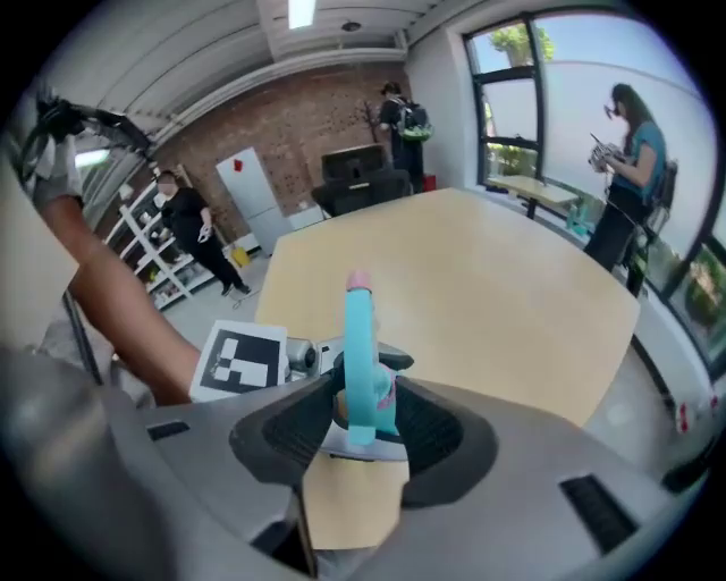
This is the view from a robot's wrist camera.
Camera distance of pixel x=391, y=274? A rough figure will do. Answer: 42 centimetres.
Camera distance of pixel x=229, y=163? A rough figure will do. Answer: 147 centimetres.
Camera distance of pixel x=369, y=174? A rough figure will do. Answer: 70 centimetres.
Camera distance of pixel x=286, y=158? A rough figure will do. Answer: 208 centimetres.
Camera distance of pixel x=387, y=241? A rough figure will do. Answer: 53 centimetres.
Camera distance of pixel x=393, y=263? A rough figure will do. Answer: 45 centimetres.
